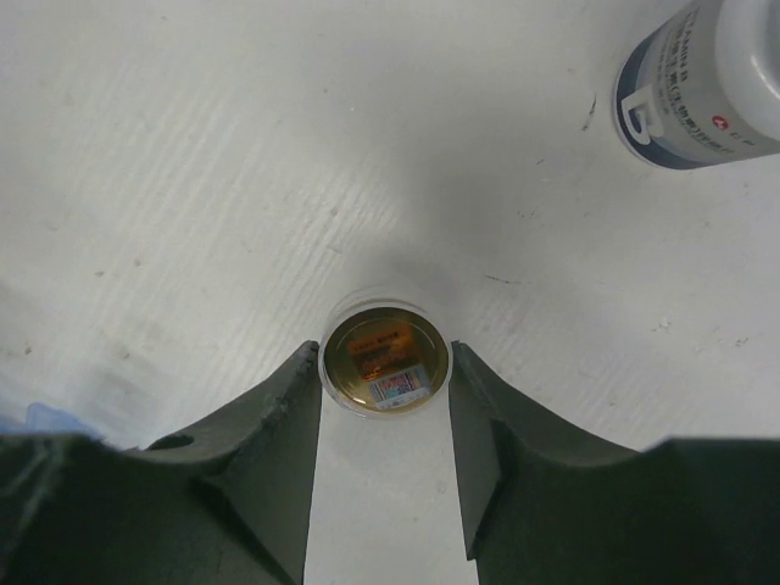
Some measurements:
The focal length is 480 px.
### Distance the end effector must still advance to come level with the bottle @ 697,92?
0.038 m

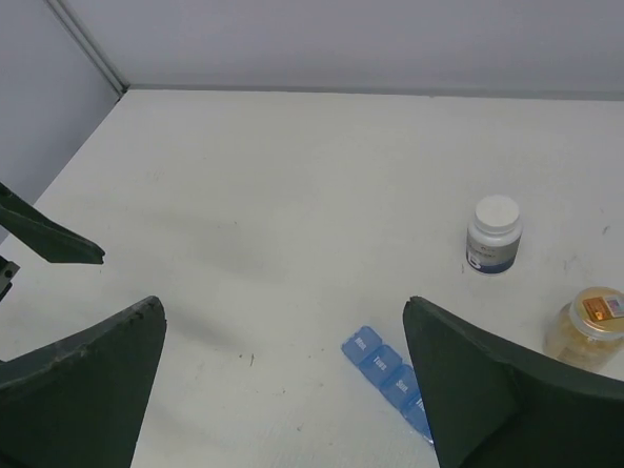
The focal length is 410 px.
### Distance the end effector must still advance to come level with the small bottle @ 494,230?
0.183 m

